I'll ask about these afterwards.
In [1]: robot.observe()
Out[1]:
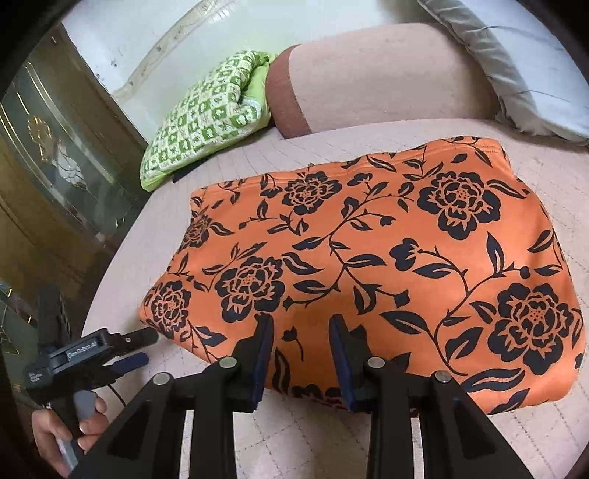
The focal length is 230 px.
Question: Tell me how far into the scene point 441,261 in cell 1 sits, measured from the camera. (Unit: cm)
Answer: 15.5 cm.

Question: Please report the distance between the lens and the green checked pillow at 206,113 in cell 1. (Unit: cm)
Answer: 43.5 cm.

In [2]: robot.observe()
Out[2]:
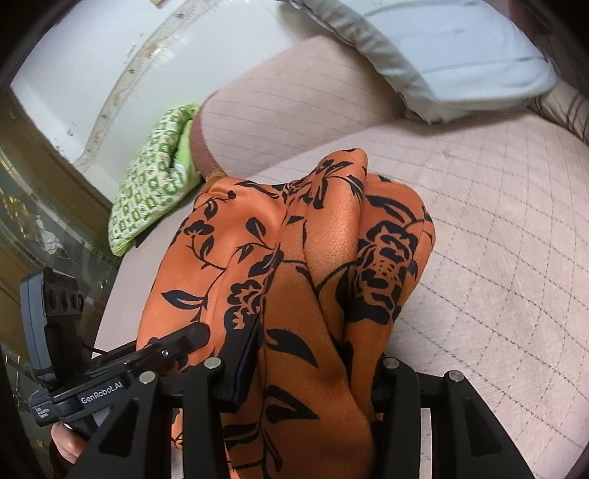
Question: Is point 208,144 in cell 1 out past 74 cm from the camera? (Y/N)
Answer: N.

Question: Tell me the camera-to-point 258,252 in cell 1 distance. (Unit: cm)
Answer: 24.4 cm.

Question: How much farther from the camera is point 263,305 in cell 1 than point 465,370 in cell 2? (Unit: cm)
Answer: 8.8 cm.

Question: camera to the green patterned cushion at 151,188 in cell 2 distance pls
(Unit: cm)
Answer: 48.5 cm.

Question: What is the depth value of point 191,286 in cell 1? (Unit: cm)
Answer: 24.7 cm.

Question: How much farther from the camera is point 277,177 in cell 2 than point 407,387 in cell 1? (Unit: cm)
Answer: 33.5 cm.

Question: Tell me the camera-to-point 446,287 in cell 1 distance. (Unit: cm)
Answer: 14.5 cm.

